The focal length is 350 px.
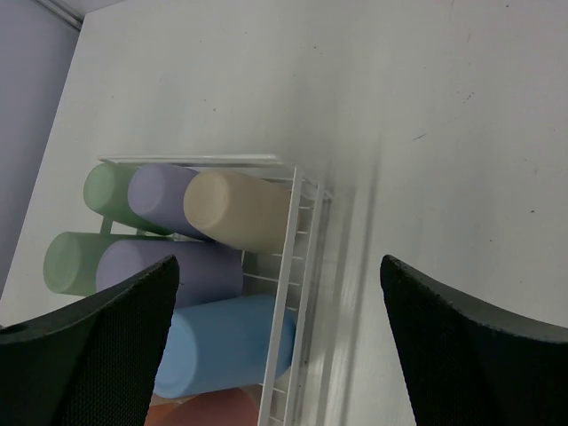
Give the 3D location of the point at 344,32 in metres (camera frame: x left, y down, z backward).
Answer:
(-0.080, -0.233, -0.442)

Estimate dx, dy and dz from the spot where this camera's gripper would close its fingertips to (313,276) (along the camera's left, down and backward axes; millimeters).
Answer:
(-37, 50, -244)

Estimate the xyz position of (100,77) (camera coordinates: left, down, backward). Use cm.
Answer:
(37.4, -28.0, -70.8)

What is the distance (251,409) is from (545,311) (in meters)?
0.278

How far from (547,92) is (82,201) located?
706mm

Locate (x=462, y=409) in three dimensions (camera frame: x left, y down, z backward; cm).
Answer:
(-4.3, 4.6, -8.1)

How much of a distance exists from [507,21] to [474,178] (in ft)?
0.551

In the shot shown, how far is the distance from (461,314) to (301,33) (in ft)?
1.569

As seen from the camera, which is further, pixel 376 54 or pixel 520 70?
pixel 376 54

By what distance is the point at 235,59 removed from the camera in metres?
0.526

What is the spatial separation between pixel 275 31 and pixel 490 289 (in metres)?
0.430

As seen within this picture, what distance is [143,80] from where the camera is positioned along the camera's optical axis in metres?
0.632

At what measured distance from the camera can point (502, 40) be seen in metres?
0.348

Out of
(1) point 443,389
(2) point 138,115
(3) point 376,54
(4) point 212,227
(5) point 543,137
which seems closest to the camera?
(1) point 443,389

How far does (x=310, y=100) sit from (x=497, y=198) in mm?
244

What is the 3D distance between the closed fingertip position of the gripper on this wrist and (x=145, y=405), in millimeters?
70

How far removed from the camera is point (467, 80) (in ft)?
1.169

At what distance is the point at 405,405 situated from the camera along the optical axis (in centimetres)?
32.2

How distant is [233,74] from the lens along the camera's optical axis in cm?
52.2

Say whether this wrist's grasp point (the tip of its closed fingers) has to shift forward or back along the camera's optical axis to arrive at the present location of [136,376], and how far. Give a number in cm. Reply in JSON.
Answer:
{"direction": "back", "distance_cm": 4.4}

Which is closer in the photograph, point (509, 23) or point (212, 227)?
point (212, 227)

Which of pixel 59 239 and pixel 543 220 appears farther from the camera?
pixel 59 239

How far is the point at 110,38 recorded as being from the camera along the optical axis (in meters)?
0.723

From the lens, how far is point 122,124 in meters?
0.633

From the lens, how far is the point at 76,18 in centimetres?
80.7

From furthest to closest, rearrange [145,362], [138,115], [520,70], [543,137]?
[138,115]
[520,70]
[543,137]
[145,362]

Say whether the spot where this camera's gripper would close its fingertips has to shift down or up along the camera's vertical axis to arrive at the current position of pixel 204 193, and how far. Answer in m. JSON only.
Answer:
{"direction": "up", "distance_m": 0.038}
